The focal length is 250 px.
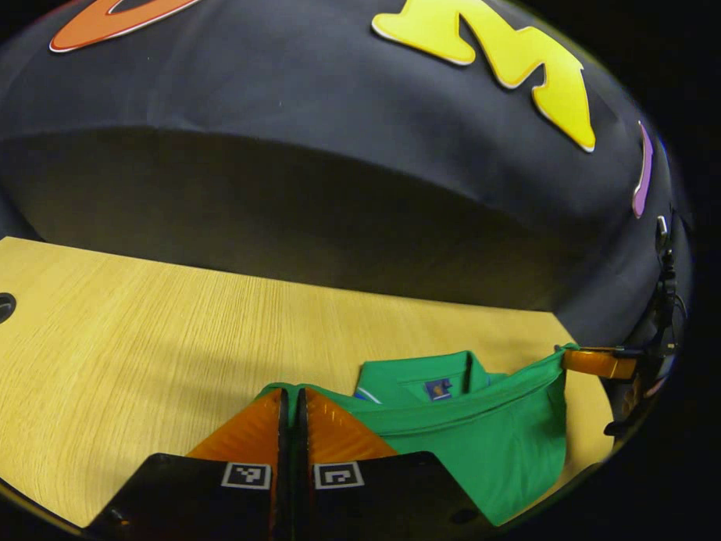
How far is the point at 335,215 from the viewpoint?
0.21 metres

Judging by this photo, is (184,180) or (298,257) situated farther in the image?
(298,257)

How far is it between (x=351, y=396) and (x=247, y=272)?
163 mm

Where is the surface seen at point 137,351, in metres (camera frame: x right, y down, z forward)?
(-0.164, 0.071, 0.122)

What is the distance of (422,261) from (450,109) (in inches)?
6.93

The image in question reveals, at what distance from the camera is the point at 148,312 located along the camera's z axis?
154 mm

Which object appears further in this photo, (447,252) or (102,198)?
(447,252)

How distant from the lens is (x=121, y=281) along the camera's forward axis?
16.0cm

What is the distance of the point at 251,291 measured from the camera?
22.1cm

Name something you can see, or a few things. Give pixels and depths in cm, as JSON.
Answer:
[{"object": "table", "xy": [122, 363], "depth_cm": 10.7}]

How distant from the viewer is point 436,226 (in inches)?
9.33

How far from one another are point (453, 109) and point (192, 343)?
30.9 cm

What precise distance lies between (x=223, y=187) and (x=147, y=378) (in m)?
0.18

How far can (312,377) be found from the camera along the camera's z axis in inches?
6.82

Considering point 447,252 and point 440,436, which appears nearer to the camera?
point 440,436

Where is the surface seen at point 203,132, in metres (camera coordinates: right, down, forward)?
(-0.109, -0.120, 0.132)

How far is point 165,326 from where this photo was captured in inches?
6.02

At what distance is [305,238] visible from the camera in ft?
0.71
